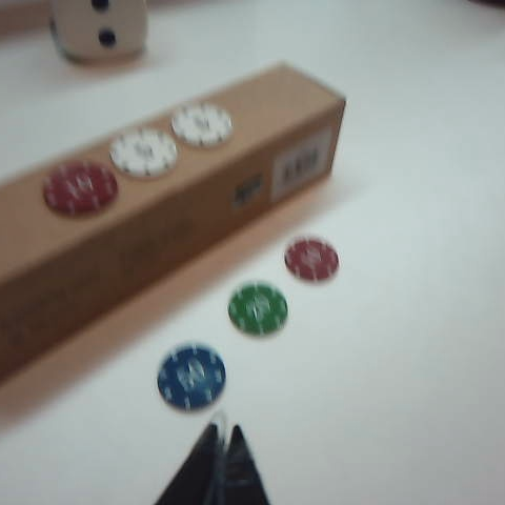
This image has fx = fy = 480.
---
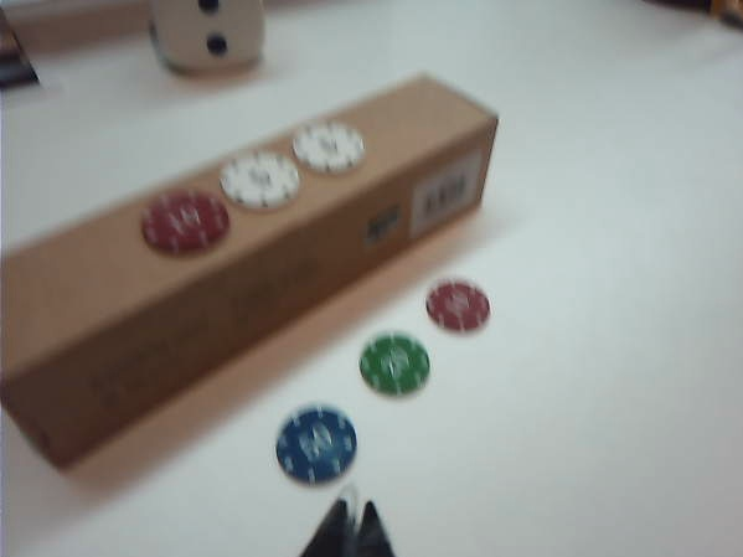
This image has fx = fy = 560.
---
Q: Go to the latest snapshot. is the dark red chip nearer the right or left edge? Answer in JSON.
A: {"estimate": "left"}
